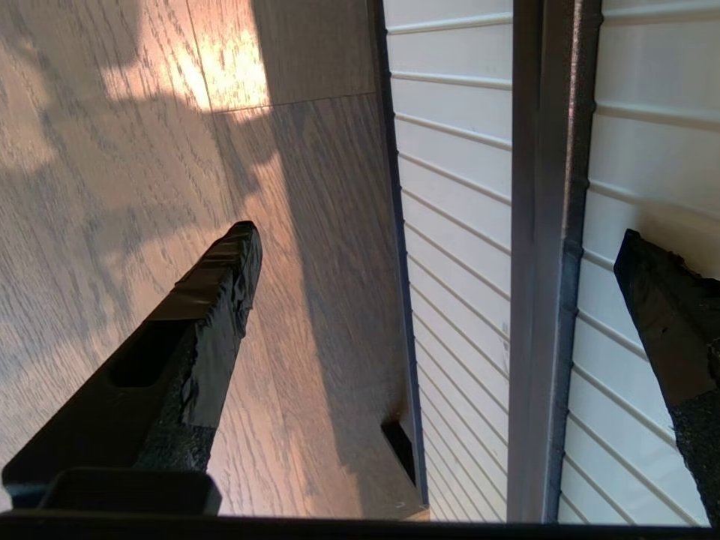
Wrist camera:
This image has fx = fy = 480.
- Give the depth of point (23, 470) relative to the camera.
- roughly 65 mm
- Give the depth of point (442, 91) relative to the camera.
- roughly 208 mm
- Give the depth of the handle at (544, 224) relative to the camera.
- roughly 144 mm
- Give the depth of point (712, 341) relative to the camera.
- roughly 83 mm
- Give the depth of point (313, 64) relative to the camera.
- roughly 357 mm
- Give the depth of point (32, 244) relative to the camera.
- roughly 343 mm
